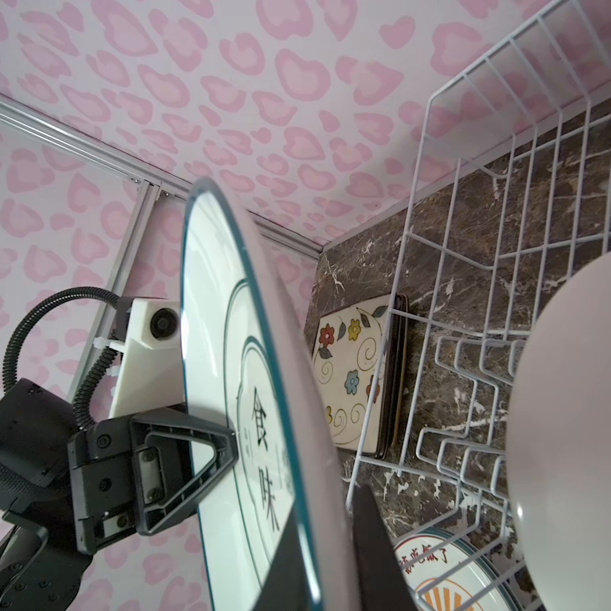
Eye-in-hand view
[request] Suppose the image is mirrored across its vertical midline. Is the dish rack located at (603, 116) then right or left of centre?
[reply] Left
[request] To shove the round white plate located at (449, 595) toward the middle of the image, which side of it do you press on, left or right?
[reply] Right
